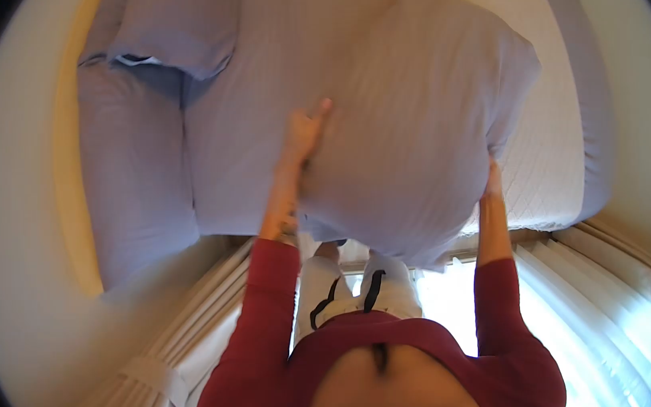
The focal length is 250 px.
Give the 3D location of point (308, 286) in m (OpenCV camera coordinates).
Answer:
(-0.050, 0.241, 0.690)

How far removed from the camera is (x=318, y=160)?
0.386m

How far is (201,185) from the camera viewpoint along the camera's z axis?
2.247ft

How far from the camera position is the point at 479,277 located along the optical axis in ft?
1.200

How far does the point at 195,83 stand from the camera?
62.6 centimetres

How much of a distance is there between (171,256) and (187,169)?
298 millimetres

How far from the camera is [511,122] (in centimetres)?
36.0

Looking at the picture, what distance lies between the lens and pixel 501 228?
1.199ft

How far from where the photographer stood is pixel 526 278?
803mm

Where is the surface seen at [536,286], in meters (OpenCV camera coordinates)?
(0.917, 0.353, 0.730)

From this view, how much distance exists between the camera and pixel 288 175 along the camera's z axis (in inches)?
14.72

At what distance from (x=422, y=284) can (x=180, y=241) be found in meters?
1.023

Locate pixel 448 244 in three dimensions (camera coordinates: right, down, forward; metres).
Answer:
(0.236, 0.077, 0.427)

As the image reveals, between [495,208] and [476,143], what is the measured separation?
5.12 inches

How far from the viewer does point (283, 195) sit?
37.0 centimetres

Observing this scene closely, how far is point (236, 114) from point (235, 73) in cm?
12.9

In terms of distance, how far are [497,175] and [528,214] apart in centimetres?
36.9
